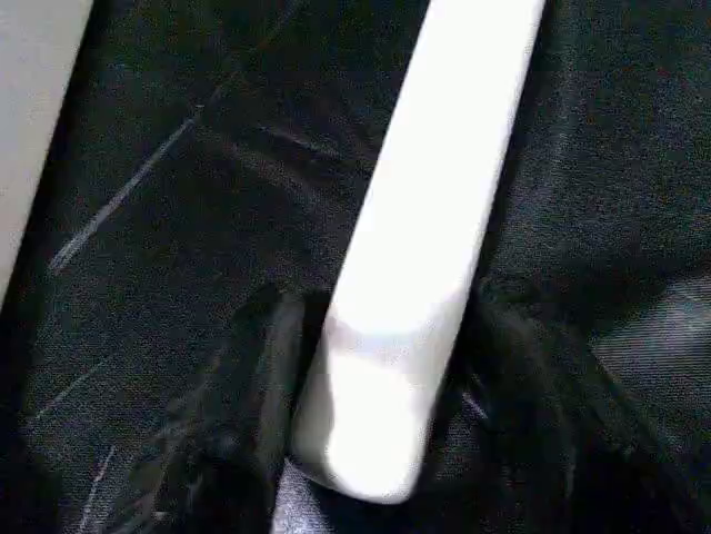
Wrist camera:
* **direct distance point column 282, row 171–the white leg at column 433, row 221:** 4.9 centimetres
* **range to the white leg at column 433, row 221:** 10.3 centimetres
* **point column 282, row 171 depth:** 12.8 centimetres
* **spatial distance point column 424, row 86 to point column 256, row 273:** 6.6 centimetres
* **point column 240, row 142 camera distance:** 13.4 centimetres
